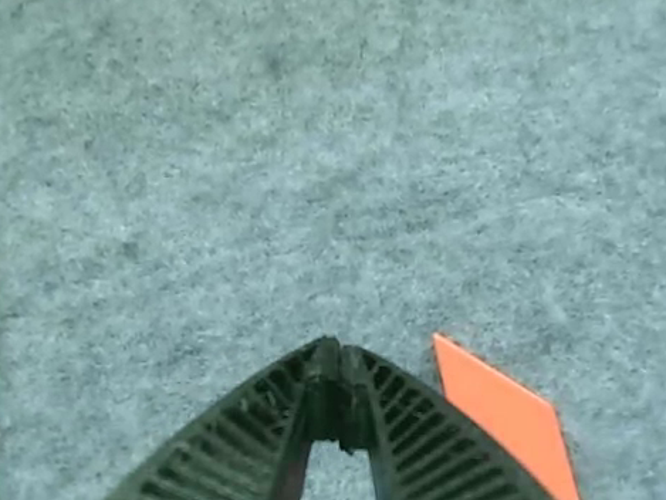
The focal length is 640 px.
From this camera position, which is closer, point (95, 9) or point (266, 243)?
point (266, 243)

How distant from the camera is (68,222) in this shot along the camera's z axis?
19.5 centimetres

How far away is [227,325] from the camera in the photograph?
0.180m

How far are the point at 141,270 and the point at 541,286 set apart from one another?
0.112 metres

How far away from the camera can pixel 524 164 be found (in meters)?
0.180

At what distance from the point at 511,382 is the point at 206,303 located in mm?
85

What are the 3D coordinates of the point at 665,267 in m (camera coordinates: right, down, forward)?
(0.089, 0.005, 0.167)

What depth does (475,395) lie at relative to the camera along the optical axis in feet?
0.519

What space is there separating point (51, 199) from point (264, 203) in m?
0.064

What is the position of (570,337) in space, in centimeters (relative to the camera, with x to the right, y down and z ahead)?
(6.3, 2.3, 16.6)

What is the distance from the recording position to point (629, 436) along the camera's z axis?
15.8 cm

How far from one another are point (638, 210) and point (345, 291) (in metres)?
0.084

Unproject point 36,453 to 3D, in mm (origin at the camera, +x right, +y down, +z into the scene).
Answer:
(-79, 54, 180)

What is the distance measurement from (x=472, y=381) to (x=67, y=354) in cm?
11.1

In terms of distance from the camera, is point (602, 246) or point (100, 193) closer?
point (602, 246)

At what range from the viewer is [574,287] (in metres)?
0.169

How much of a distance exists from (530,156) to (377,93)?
49mm

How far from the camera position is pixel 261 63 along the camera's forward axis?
0.653ft

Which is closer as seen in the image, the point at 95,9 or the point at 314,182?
the point at 314,182

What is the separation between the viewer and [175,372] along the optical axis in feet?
0.588

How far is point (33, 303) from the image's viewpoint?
19.1cm

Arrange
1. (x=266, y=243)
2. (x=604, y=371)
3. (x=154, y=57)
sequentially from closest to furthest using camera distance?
(x=604, y=371) → (x=266, y=243) → (x=154, y=57)

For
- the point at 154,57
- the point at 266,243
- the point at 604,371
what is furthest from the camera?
the point at 154,57
